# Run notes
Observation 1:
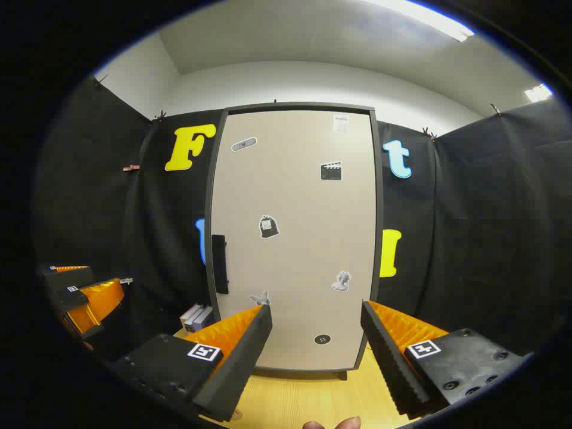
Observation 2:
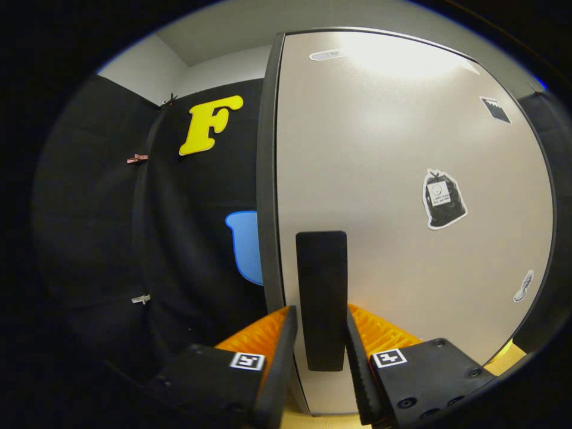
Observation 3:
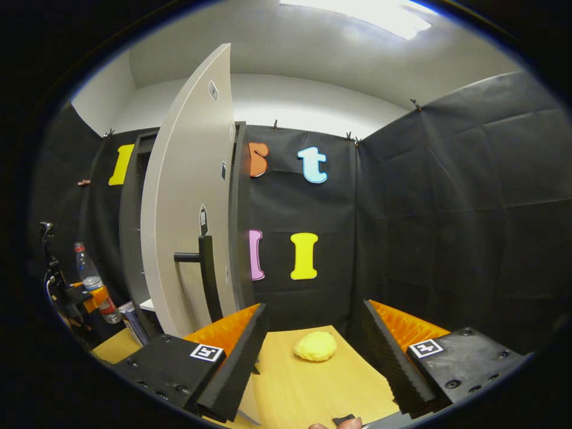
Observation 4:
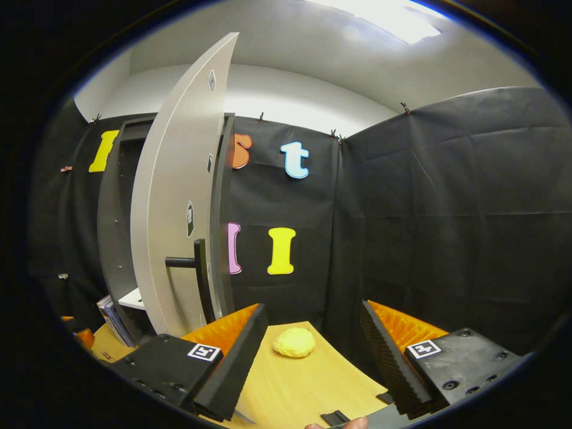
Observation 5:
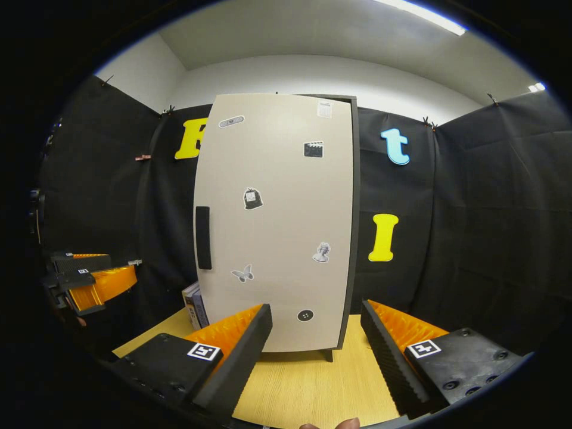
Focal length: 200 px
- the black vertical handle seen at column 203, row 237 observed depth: 382 mm
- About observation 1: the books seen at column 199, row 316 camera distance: 537 mm
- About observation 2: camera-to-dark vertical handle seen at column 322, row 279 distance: 116 mm
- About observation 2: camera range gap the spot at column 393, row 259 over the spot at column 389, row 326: 56 mm
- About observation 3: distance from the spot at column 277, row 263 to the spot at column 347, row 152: 986 mm
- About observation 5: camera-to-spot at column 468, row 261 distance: 603 mm
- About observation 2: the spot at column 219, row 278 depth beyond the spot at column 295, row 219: 522 mm
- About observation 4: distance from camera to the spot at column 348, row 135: 1399 mm
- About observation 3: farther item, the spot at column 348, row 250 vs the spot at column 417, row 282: The spot at column 348, row 250
